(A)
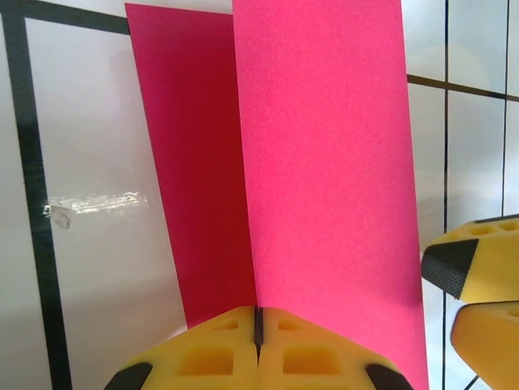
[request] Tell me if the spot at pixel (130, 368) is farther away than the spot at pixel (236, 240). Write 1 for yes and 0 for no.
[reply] 0
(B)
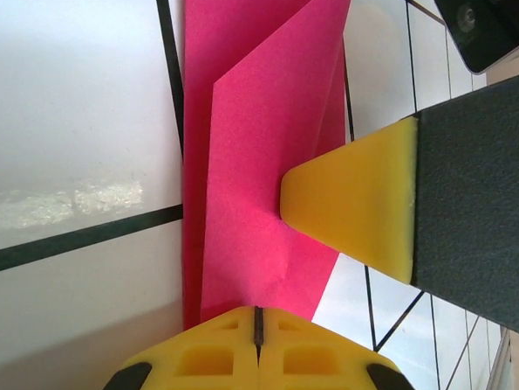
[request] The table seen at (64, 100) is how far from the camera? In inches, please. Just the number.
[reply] 2.9
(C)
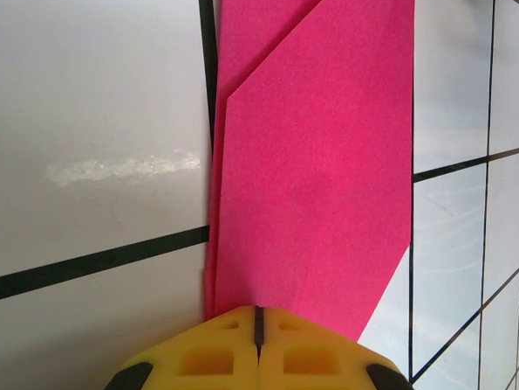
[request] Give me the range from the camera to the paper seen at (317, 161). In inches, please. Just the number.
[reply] 4.2
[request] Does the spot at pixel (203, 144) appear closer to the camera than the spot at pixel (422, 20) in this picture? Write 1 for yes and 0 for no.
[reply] 1
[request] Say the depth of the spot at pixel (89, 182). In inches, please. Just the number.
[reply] 2.6
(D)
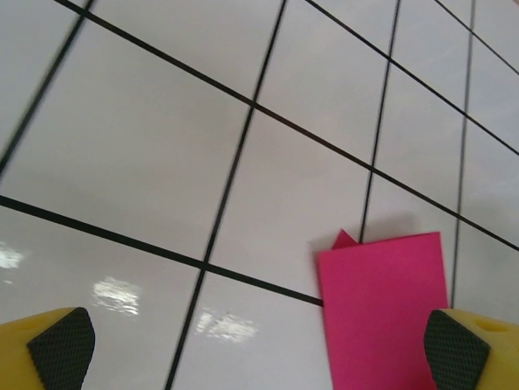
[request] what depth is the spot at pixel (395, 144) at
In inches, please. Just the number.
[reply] 10.4
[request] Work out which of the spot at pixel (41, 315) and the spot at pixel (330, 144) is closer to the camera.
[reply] spot at pixel (41, 315)
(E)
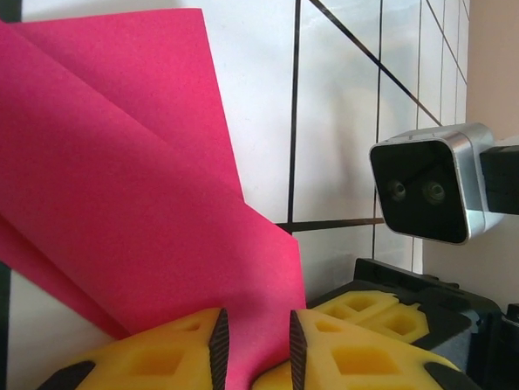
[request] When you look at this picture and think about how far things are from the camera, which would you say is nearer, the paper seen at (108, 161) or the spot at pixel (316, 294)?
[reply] paper seen at (108, 161)
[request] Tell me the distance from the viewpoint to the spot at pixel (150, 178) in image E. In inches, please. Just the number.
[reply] 3.3
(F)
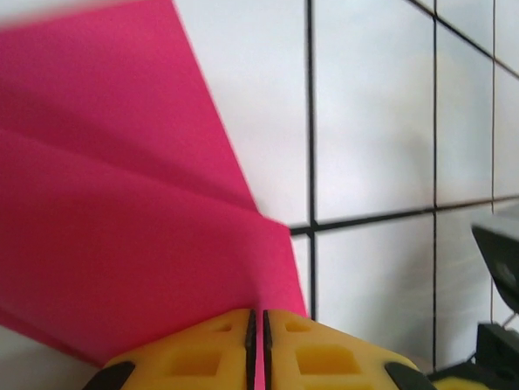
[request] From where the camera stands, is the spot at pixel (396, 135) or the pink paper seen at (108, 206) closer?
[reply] pink paper seen at (108, 206)
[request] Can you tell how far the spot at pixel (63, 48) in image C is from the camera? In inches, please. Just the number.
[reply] 2.4
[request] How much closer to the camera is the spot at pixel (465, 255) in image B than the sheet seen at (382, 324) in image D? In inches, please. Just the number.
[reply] 6.1
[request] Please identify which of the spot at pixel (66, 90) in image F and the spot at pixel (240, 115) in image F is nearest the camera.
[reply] spot at pixel (66, 90) in image F
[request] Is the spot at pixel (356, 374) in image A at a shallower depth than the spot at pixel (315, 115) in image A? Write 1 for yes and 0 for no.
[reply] 1
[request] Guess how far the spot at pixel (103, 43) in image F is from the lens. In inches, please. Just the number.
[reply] 2.8
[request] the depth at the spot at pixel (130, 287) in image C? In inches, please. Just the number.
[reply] 2.9
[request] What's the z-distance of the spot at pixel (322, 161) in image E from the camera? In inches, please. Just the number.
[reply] 6.4
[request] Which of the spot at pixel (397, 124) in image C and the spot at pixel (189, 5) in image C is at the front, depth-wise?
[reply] spot at pixel (189, 5) in image C
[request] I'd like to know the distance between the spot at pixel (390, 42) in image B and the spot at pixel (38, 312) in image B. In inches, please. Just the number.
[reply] 8.7
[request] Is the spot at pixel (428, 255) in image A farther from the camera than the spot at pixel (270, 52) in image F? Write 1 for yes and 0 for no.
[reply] 1
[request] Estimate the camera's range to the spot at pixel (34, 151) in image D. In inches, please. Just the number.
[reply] 5.9
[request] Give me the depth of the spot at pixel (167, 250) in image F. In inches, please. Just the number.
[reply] 2.8
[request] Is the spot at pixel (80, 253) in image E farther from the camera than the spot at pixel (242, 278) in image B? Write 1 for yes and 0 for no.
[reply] 0
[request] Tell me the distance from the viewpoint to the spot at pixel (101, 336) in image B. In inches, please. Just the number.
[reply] 3.0
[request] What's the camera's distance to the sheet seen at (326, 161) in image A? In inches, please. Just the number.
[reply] 4.8
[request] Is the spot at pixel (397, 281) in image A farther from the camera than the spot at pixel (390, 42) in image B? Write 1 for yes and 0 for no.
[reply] 0
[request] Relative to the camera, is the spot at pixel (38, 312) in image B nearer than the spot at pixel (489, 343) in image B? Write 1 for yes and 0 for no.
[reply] 1
